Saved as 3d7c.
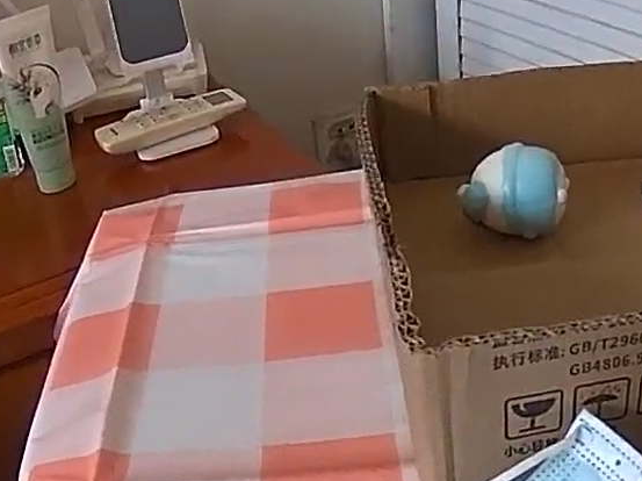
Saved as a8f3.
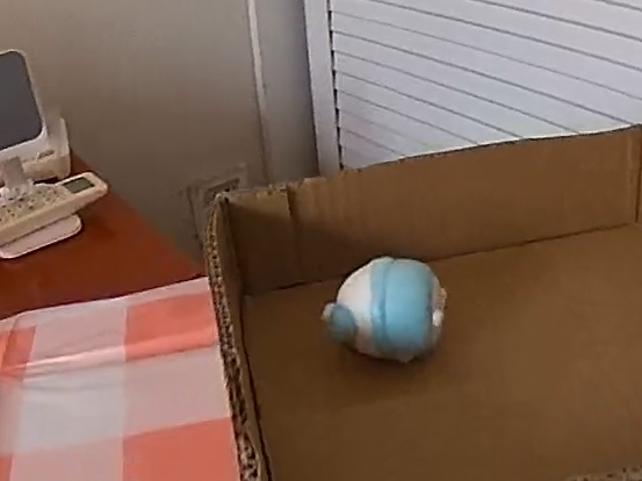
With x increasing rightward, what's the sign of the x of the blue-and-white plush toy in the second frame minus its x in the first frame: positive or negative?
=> Negative.
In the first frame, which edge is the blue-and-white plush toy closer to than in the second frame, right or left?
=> Right.
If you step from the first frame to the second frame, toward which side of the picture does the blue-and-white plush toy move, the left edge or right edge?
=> Left edge.
